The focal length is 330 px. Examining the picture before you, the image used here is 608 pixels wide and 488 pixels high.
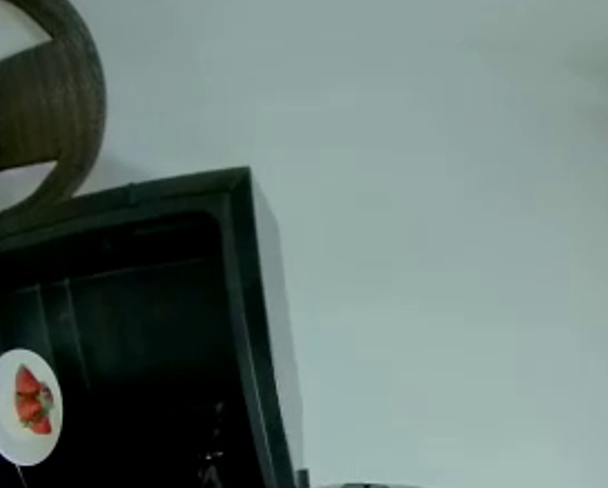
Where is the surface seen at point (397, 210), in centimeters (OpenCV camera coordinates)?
(24.6, -9.5, 88.6)

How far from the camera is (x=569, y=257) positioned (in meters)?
0.86

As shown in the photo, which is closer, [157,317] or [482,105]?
[157,317]

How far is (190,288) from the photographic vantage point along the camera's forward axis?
57.5 cm

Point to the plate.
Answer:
(21, 406)

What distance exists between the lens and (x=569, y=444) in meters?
0.75

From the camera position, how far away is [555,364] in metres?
0.81

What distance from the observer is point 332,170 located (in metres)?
0.90

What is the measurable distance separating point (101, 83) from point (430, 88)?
84.1 centimetres

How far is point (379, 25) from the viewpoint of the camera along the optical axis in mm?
862

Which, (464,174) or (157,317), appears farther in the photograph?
(464,174)

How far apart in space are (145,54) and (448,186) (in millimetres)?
896

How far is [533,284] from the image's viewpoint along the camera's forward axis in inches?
33.43

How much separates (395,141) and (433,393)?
707 mm

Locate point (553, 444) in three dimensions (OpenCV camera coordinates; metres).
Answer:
(0.793, 0.614, 0.759)

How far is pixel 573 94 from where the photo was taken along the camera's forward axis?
0.93 metres

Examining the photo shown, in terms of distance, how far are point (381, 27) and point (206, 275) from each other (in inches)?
31.52

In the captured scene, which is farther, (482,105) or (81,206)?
(482,105)
